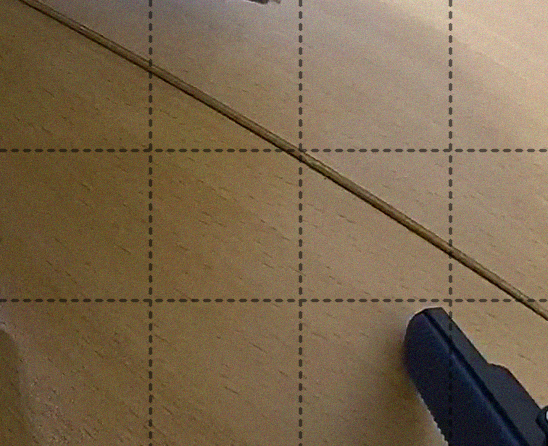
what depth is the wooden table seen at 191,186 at It's 13.2 cm away.
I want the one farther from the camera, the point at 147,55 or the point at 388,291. I think the point at 147,55.
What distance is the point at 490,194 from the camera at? Around 14.0 cm.
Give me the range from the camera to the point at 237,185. 13.3 cm or so.
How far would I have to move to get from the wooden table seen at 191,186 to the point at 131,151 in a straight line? Close to 2.1 cm.
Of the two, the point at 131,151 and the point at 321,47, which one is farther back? It's the point at 321,47.
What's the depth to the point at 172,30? The camera is 15.6 cm from the point at 172,30.
